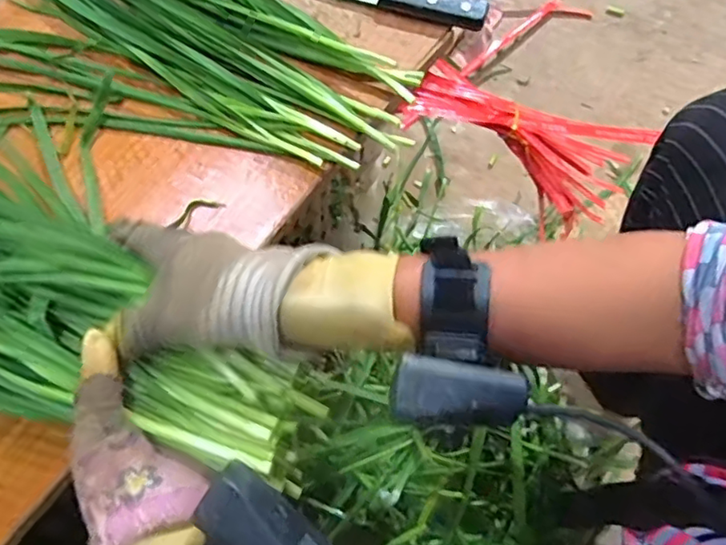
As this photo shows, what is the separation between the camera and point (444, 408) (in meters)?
0.302

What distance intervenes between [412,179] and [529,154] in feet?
0.922

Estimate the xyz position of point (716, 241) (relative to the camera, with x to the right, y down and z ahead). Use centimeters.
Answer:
(16.9, -1.5, 28.6)

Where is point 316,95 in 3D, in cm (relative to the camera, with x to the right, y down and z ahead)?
(-3.9, -14.9, 48.9)

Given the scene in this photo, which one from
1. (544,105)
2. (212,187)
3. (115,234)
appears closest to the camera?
(115,234)

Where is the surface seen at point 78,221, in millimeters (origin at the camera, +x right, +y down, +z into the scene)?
(-222, -40, 455)

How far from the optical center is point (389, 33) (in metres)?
0.530

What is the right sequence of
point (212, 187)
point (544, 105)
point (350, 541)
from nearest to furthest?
point (212, 187) < point (350, 541) < point (544, 105)

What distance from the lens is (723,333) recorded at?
27.5cm

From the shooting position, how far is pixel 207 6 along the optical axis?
52.0 cm

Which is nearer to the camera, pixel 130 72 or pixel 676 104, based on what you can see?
pixel 130 72

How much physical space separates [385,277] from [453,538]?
378 mm

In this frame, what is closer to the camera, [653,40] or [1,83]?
[1,83]

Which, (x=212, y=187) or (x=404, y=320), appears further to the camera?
(x=212, y=187)

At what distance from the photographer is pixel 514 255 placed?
12.13 inches

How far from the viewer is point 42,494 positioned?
40.0 centimetres

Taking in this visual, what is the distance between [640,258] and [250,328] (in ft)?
0.663

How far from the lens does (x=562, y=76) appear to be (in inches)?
35.22

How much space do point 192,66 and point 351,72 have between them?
137 millimetres

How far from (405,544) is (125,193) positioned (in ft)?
1.314

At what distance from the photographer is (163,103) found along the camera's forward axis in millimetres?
497

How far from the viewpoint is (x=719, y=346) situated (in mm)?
279

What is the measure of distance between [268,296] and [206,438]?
90 millimetres
